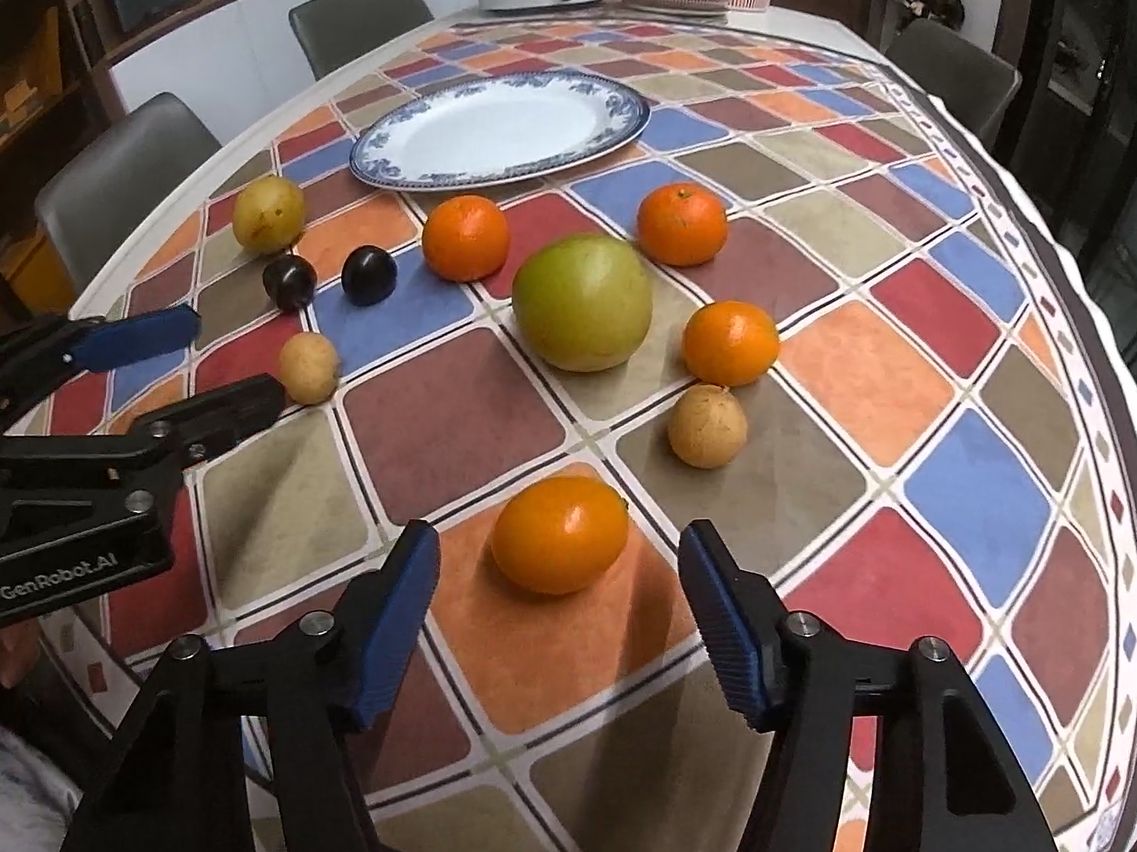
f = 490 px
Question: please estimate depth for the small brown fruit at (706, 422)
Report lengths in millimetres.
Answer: 137 millimetres.

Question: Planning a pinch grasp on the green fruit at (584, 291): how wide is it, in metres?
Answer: 0.046 metres.

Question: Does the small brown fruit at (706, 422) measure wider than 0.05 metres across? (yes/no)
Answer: No.

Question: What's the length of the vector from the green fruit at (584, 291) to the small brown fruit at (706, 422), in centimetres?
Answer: 5.4 centimetres.

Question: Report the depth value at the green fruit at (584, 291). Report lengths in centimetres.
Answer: 14.7 centimetres.

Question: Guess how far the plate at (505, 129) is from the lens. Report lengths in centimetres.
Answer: 31.0 centimetres.

